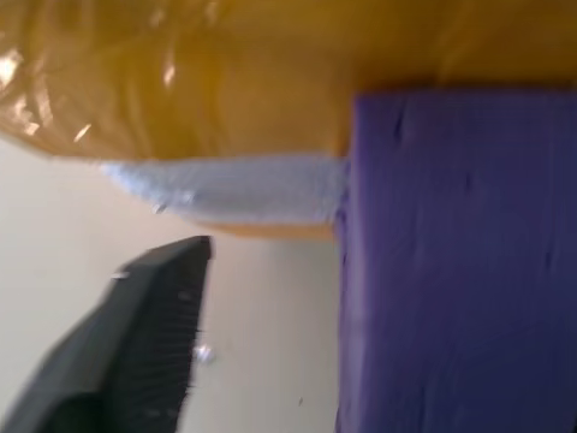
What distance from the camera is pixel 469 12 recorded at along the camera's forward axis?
0.150ft

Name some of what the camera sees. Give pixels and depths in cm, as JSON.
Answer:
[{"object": "purple block", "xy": [469, 288], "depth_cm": 5.3}]

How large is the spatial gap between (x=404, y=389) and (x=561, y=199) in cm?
2.9

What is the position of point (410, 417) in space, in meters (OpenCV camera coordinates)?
(0.015, 0.024, 0.056)

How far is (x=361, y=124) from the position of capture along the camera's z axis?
0.05 m

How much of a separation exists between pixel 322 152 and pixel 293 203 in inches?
0.79

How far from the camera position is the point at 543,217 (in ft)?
0.17

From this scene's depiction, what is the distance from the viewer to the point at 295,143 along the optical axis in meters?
0.07

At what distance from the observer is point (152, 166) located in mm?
78

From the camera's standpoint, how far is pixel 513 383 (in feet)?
0.18

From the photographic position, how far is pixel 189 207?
91 mm

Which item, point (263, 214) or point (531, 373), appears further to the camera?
point (263, 214)

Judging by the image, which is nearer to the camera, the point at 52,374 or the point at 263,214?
the point at 52,374

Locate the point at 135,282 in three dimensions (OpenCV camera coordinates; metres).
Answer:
(-0.024, 0.010, 0.075)

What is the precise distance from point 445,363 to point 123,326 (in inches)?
1.69

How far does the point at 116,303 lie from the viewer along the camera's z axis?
0.232 feet
